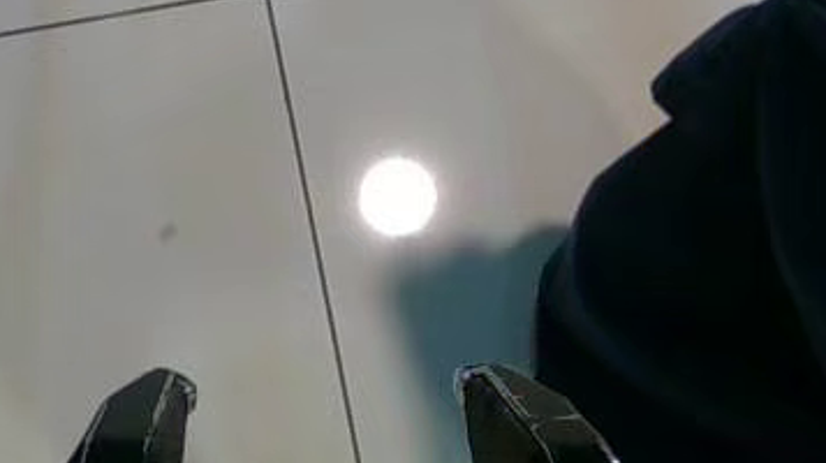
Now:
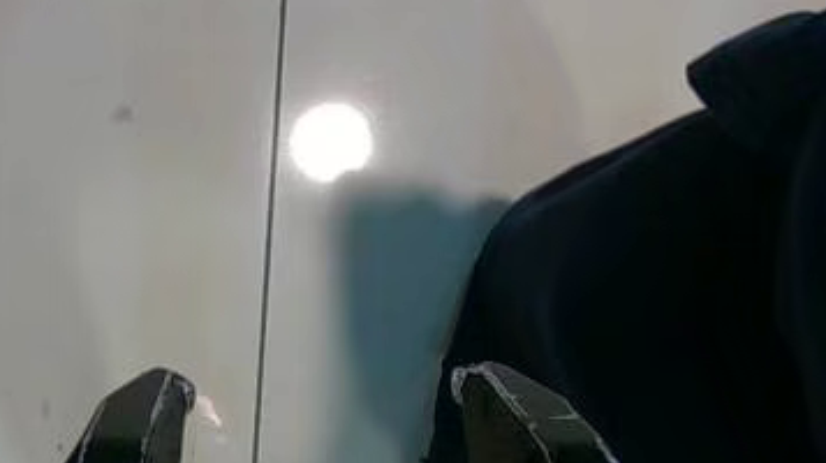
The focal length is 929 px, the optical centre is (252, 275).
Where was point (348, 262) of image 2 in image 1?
[413, 324]
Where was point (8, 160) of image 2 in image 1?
[72, 310]
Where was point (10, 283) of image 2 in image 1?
hidden
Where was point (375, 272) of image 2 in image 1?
[442, 327]
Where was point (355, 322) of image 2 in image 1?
[435, 380]
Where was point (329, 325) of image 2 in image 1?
[410, 389]
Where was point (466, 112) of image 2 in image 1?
[490, 152]
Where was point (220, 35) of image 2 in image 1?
[239, 145]
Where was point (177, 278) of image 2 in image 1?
[252, 380]
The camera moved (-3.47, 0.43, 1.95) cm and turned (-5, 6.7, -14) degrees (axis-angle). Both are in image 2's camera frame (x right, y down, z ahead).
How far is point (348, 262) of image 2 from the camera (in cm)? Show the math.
Same point in image 1: (413, 324)
Lens distortion: small
With the camera's turn undone = (413, 324) rotated by (5, -6.7, 14) degrees = (297, 267)
Shift in x = 297 - 348 = -51 px
Pixels from centre = 297 - 252 = 45 px
Depth = (focal length * move right - pixels from centre * move ahead) / shift = (929 * (-3.47) - 45 * 1.95) / (-51) = (-3223.63 - 87.75) / (-51) = -3311.38 / (-51) = 64.9 cm
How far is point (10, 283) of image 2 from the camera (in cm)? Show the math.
Same point in image 1: hidden, so can't triangulate
Depth by eye: about 61.7 cm
